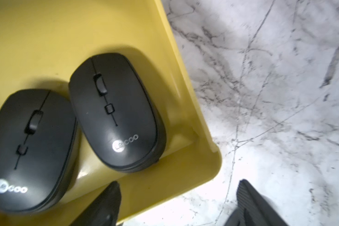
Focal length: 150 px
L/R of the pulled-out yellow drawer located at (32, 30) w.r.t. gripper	Left
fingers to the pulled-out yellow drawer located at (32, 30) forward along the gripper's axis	76mm
